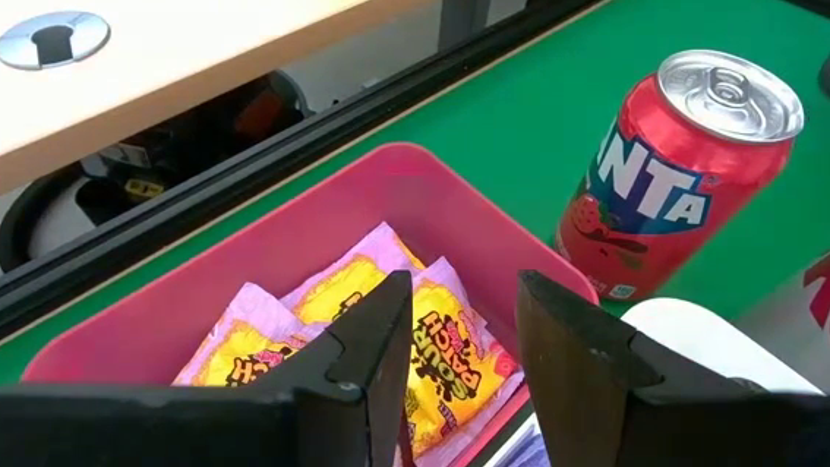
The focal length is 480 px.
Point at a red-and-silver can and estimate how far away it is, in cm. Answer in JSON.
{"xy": [697, 144], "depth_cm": 17.4}
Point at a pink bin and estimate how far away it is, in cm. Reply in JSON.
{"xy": [131, 346], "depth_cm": 18.7}
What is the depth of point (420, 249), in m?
0.261
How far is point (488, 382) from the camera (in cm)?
20.6
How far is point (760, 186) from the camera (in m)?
0.180
